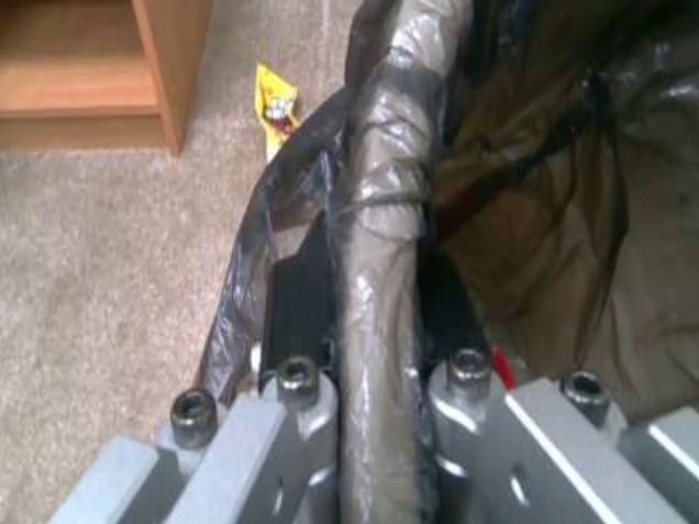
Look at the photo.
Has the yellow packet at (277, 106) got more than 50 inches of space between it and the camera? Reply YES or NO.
NO

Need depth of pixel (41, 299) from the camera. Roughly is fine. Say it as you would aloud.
Twenty-four inches

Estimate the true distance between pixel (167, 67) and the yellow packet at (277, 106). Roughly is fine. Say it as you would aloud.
Six inches

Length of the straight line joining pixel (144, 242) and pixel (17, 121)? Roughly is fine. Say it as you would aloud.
Nine inches

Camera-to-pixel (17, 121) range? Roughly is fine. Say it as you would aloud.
Twenty-seven inches

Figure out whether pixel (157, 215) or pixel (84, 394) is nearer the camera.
Pixel (84, 394)

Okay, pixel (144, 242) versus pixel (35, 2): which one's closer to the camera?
Pixel (144, 242)

